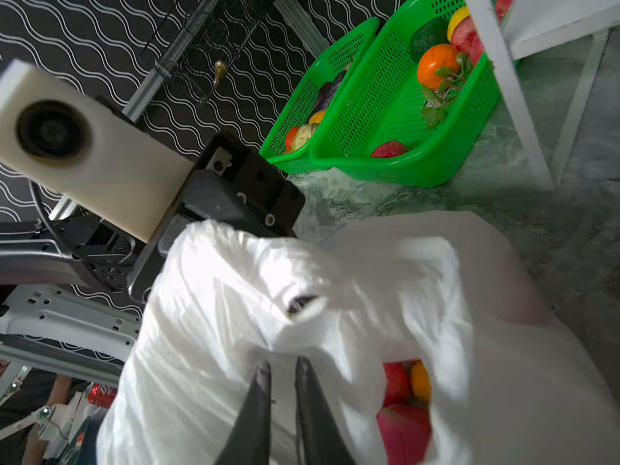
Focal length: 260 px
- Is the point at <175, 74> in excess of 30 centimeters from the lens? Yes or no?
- Yes.
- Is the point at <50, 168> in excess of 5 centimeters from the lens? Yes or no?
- Yes.
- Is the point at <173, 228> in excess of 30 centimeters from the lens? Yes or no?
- No.
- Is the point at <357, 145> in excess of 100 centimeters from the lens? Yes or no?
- No.
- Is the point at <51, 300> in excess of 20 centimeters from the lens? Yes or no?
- Yes.
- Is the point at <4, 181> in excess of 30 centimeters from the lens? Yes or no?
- Yes.
